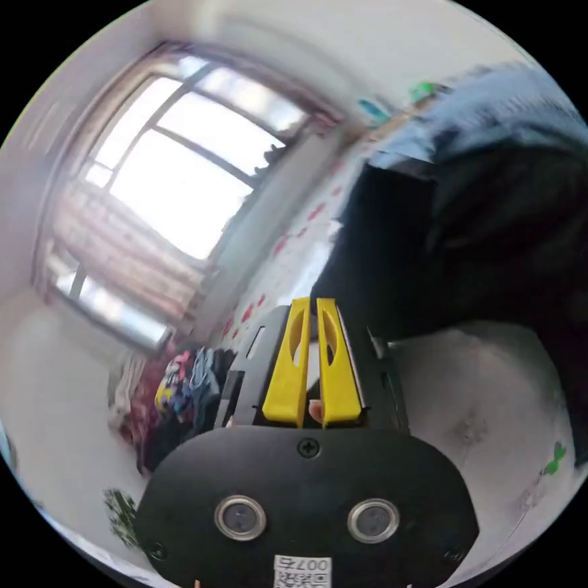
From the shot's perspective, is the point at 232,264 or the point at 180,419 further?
the point at 232,264

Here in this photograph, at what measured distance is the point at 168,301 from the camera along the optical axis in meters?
1.84

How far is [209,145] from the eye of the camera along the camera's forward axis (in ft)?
5.41

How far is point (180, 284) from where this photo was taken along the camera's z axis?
6.078ft

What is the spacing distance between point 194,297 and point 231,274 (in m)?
0.48

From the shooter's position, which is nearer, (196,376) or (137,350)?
(196,376)

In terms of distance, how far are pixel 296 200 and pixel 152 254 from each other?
67.88 inches

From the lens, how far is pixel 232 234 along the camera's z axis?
195.2 centimetres

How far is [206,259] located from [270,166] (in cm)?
131.3

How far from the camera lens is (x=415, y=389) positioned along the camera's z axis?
260 mm

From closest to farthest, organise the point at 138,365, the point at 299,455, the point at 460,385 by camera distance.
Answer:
the point at 299,455, the point at 460,385, the point at 138,365

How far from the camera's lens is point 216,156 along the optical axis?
171.1 cm

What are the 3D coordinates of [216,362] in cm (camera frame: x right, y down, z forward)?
(-37.5, 32.4, 82.3)

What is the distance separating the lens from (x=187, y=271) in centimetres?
185.3

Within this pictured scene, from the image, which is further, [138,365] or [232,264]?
[232,264]

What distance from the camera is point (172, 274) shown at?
5.886ft

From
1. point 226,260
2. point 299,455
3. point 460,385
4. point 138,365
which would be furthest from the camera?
point 226,260

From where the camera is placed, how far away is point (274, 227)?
2074mm

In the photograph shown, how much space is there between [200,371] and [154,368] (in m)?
1.26

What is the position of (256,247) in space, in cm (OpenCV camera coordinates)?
(-41.8, -52.3, 207.0)

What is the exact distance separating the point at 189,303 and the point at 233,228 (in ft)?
3.13

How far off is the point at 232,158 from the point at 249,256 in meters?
1.19

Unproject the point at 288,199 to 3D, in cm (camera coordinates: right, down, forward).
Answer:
(-7.0, -108.8, 202.5)
